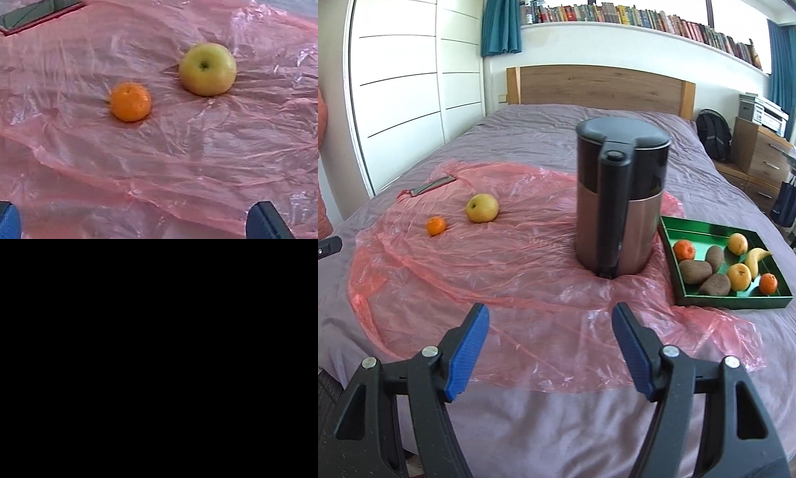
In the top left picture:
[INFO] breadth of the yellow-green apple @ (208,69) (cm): 7
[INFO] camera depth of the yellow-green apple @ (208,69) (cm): 41
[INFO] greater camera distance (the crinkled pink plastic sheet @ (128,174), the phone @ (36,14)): phone
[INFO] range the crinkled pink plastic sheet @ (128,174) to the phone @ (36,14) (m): 0.37
